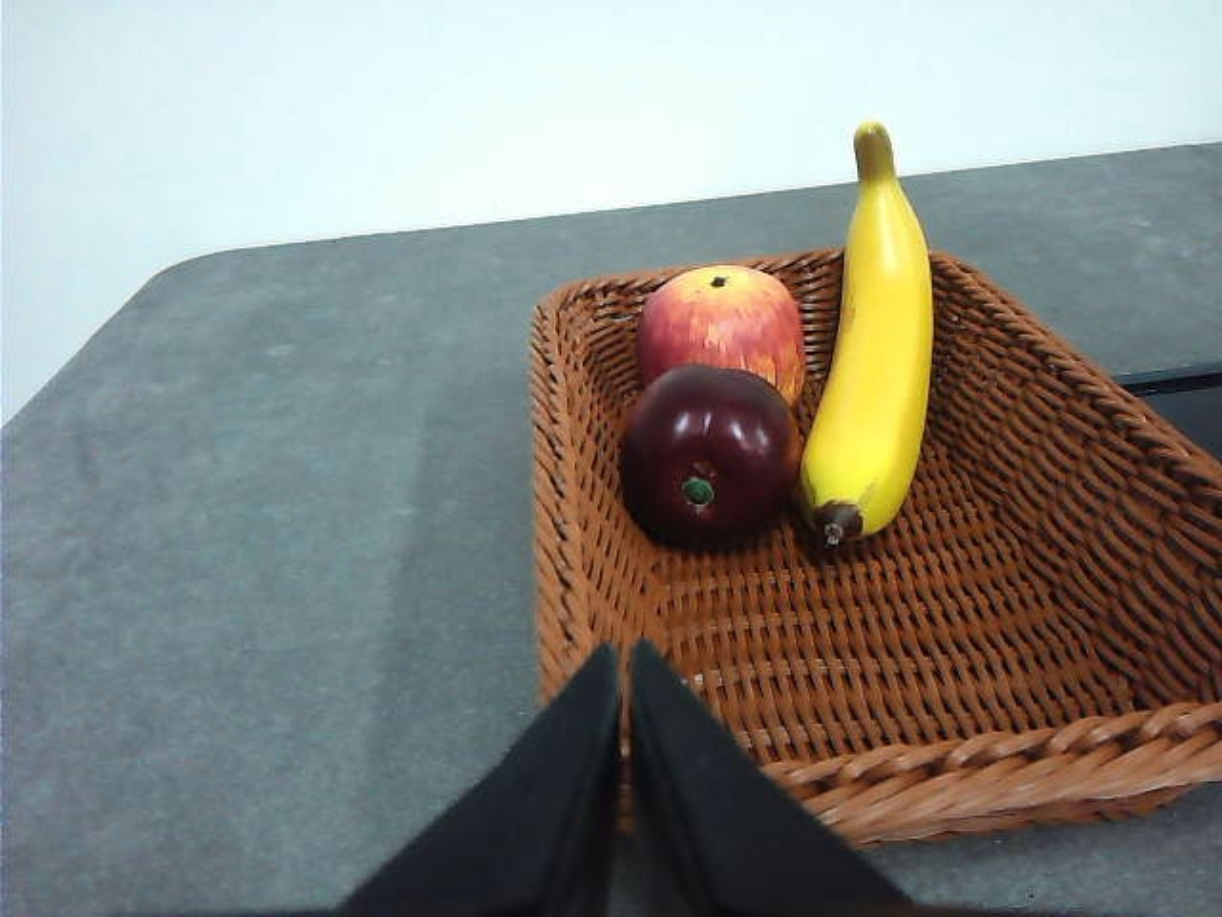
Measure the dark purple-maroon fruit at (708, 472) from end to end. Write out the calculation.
Real size ≈ 6.3 cm
Edge pixels: (700, 546), (720, 369)
Size in pixels = √((720 − 700)² + (546 − 369)²) = 178 px
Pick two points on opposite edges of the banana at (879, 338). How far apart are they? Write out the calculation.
Real size ≈ 3.6 cm
Edge pixels: (838, 332), (930, 346)
Size in pixels = √((930 − 838)² + (346 − 332)²) = 93 px
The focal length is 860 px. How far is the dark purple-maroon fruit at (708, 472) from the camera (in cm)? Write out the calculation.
Depth = focal length × real size / size in pixels = 860 × 6.3 / 178 = 30.4 cm
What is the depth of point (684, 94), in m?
0.66
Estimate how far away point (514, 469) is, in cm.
39.1
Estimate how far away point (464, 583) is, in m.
0.33
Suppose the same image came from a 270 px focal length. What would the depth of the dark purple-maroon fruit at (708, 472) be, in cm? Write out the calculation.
Depth = focal length × real size / size in pixels = 270 × 6.3 / 178 = 9.6 cm
